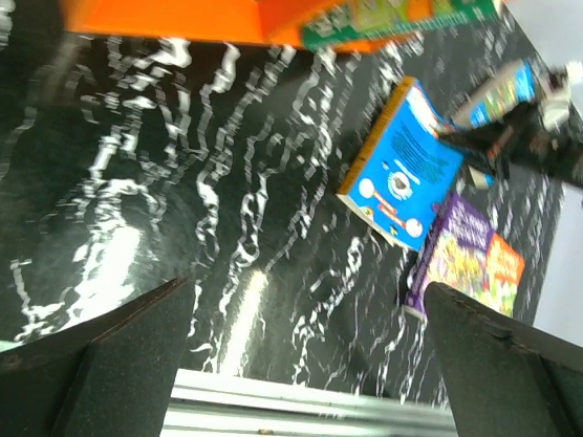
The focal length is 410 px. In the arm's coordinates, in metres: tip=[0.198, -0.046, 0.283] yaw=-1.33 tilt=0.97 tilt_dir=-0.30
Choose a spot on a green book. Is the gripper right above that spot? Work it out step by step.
Green book: at (394, 7)
Where the gripper would land: (124, 236)
Offset right in the image ≈ 0.214 m
Offset up in the image ≈ 0.217 m
Image right, in the arm's axes = (cos(yaw), sin(yaw)) = (cos(-1.33), sin(-1.33)) = (0.238, -0.971)
Image up, in the arm's axes = (-sin(yaw), cos(yaw)) = (0.971, 0.238)
Move = offset right · image right + offset up · image up = 0.214 · (0.238, -0.971) + 0.217 · (0.971, 0.238) = (0.262, -0.156) m
Target = tip + move = (0.198, -0.046) + (0.262, -0.156) = (0.460, -0.202) m
Distance to move = √(0.262² + (-0.156)²) = 0.305 m
Lined up (within 0.02 m)? 0.305 ≥ 0.02, so no
